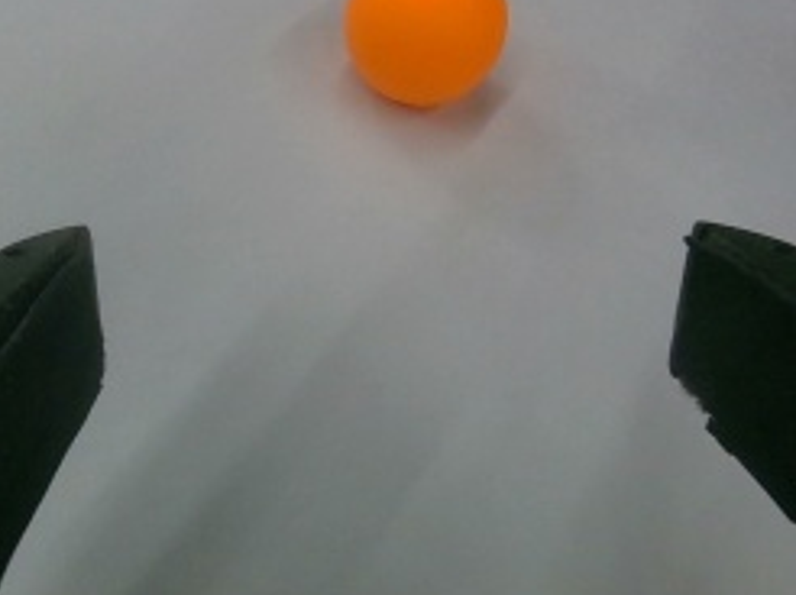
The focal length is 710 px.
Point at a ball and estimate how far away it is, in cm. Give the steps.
Position in the image: (431, 21)
Endpoints: (344, 22), (506, 22)
Apparent size = 506 − 344 = 162 px
Actual size ≈ 3.8 cm
Distance = focal length × actual size ÷ apparent size = 710 × 3.8 ÷ 162 = 16.7 cm
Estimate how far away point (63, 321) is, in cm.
7.6
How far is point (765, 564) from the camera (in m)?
0.125
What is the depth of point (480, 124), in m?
0.182
